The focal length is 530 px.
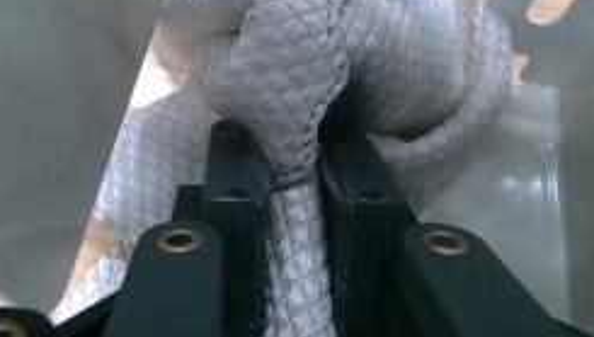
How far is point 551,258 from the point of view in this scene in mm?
114

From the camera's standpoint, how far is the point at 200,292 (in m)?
0.06

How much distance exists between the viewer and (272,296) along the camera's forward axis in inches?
3.16

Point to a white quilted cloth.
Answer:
[357,8]

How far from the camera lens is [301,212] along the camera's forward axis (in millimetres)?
85

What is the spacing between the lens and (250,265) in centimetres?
7.4

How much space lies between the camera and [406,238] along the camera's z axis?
0.239 ft

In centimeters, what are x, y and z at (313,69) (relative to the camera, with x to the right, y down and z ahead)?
(0.2, -1.6, 8.2)

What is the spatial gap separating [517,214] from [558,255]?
0.01 m

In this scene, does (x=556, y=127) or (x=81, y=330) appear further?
(x=556, y=127)

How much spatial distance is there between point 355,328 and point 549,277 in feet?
0.17

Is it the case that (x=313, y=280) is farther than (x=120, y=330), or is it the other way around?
(x=313, y=280)

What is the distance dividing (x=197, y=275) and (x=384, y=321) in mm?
31

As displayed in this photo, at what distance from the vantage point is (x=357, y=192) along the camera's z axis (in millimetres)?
77

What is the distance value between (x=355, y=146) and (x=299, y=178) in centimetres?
1.1

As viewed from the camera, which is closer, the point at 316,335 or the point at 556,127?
the point at 316,335

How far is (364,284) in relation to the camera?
3.07 inches

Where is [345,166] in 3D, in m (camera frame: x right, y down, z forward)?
(0.007, 0.000, 0.084)
